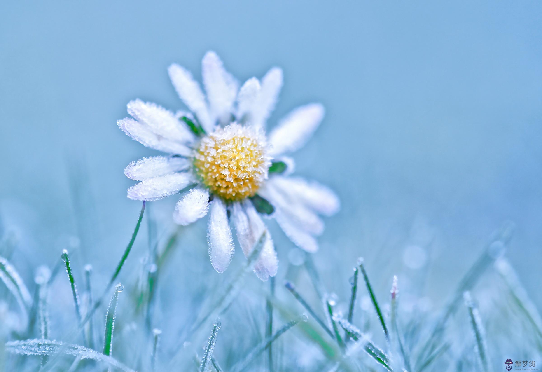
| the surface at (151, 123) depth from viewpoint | 3.0 inches |
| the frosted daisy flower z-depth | 3.1 inches |
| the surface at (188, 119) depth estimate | 3.2 inches |
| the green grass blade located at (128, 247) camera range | 2.7 inches |
